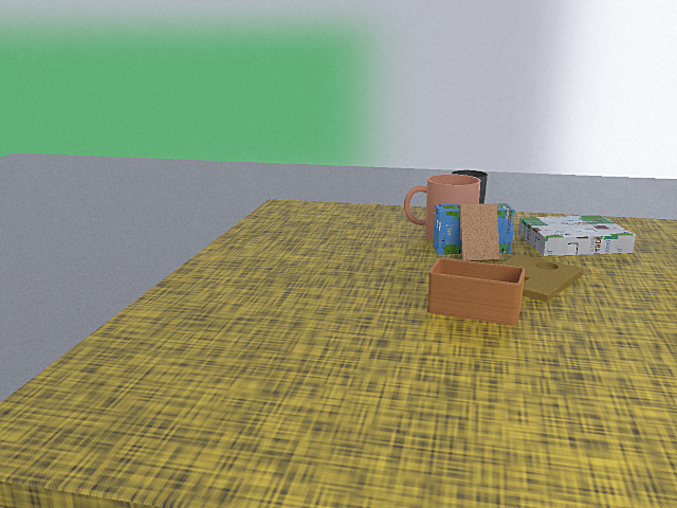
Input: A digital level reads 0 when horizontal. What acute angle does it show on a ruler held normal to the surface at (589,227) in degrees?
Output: 90
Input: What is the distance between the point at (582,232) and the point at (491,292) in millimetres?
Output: 327
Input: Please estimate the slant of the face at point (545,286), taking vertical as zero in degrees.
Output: 90
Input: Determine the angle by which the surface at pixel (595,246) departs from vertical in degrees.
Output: 0
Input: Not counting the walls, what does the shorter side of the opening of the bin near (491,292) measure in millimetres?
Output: 54
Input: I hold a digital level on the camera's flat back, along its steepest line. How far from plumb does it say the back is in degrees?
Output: 19
